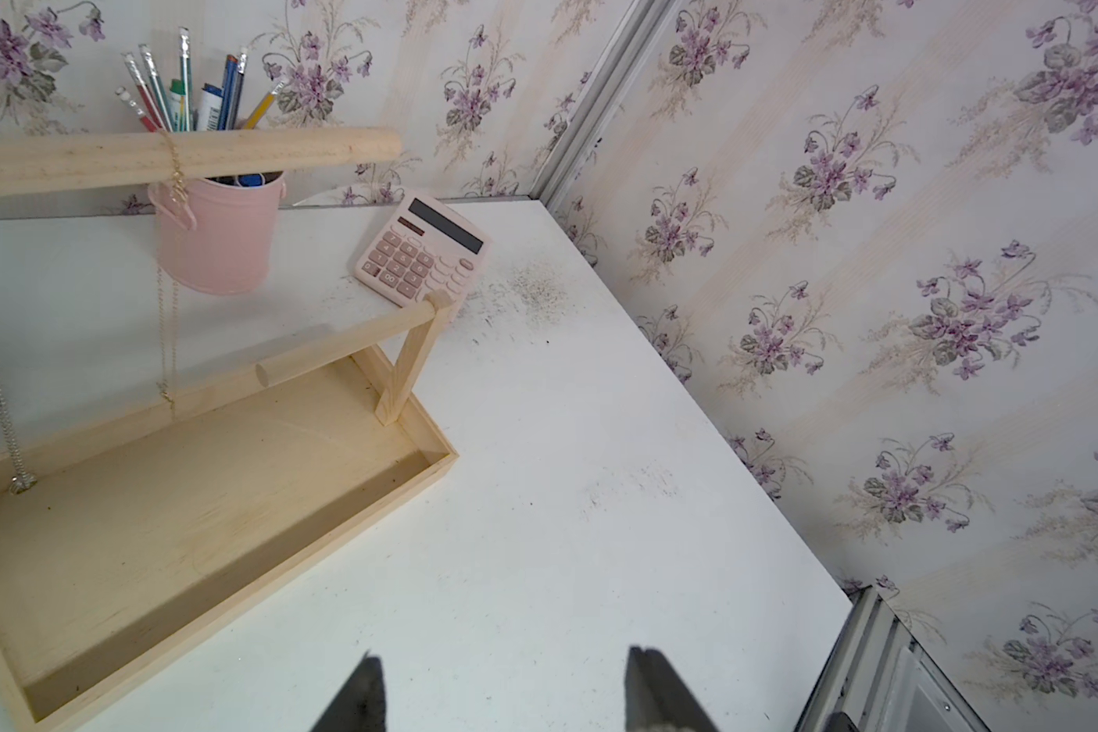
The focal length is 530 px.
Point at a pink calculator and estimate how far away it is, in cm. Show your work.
Position in the image: (424, 258)
Edges: (379, 229), (471, 285)
Size in pixels = sqrt((471 - 379)^2 + (285 - 229)^2) = 108 px
Real size ≈ 12.0 cm
Distance = focal length * real size / size in pixels = 530 * 12.0 / 108 = 58.9 cm
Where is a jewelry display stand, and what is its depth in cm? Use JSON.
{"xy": [182, 535], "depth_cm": 35.9}
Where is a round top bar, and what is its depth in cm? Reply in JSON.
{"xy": [100, 160], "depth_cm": 19.9}
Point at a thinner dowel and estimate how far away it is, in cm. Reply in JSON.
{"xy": [344, 344], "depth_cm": 33.1}
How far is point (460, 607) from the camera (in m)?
0.425
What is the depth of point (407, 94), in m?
0.612
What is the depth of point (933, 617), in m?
0.676
